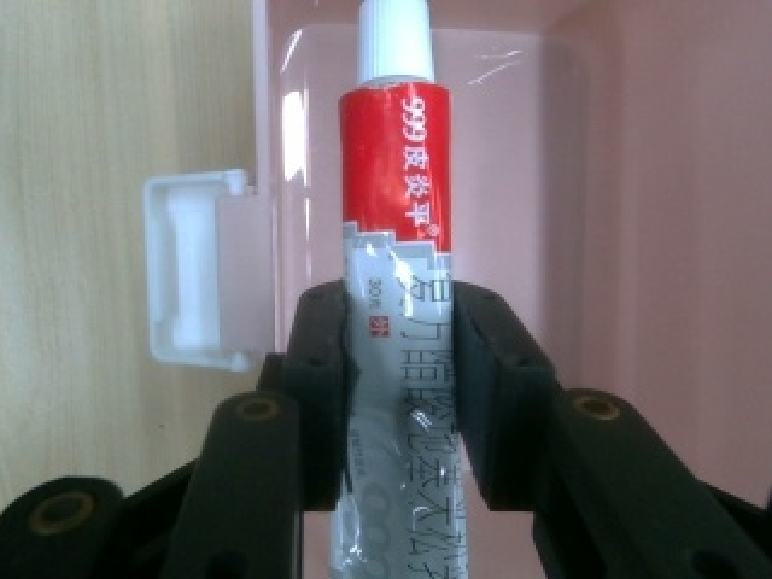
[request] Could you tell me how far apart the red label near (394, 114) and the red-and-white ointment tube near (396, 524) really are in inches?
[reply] 2.5 inches
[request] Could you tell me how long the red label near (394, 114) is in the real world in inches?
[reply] 0.9 inches
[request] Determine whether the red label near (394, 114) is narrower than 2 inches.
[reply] Yes
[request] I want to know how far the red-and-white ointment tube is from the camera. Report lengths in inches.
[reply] 3.3 inches
